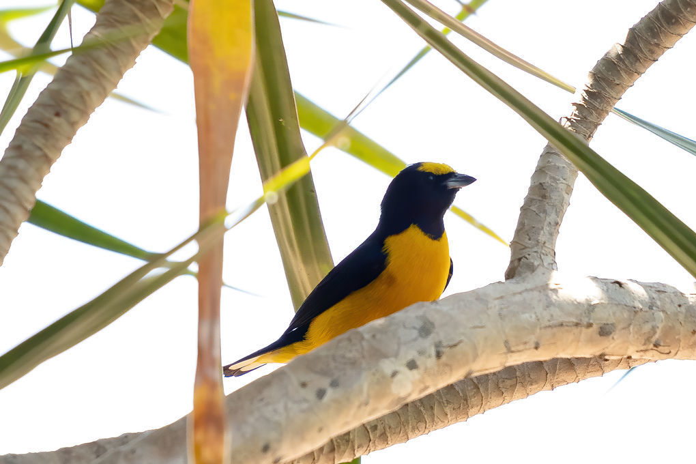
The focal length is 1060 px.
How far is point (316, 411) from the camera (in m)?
0.23
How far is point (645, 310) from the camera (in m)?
0.28
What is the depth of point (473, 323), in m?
0.26
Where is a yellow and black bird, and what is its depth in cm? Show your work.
Location: (377, 267)
Edges: (224, 375), (473, 177)
Apparent size = sqrt((473 - 224)**2 + (375 - 177)**2) = 318 px
True size ~ 10.9 cm
Depth = focal length * true size / apparent size = 1060 * 10.9 / 318 = 36.3 cm
